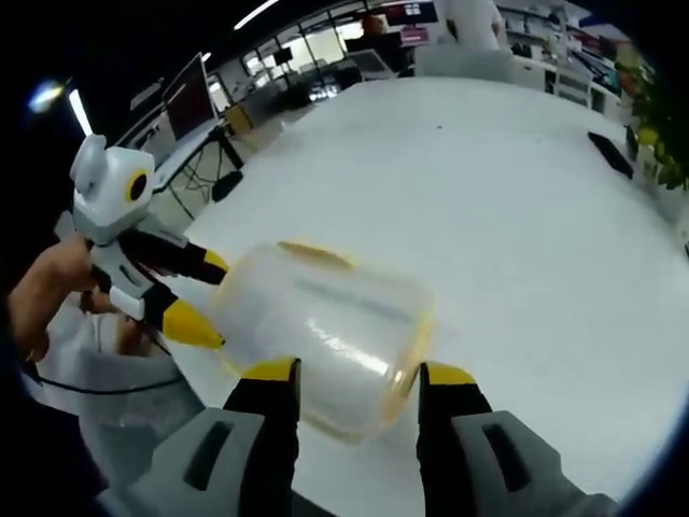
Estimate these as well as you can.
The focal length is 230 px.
Let me know the depth of pixel [303, 106]. Measure in centimetres.
About 373.8 centimetres
Which is nearer to us in this shot, pixel [514, 383] or pixel [399, 183]?
Pixel [514, 383]
Can you tell how far pixel [385, 263] is from the camera? Measure in centimetres.
About 23.5 centimetres
